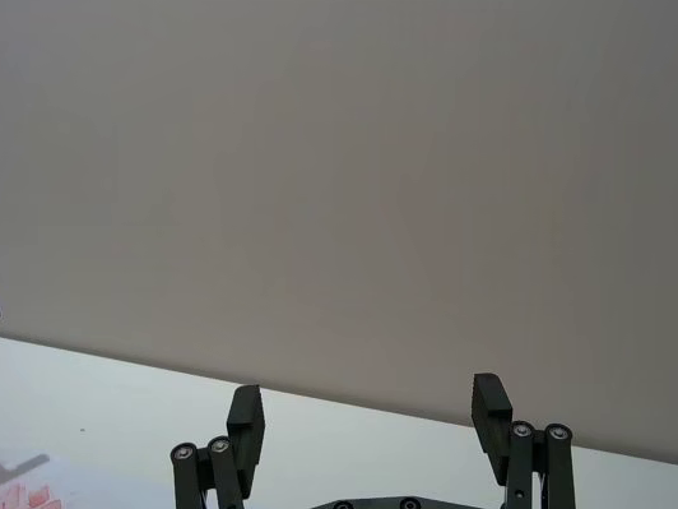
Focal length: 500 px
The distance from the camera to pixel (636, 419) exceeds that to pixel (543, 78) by 7.8 cm.
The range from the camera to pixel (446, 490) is 37.2 cm.
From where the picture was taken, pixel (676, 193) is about 31.1 cm away.
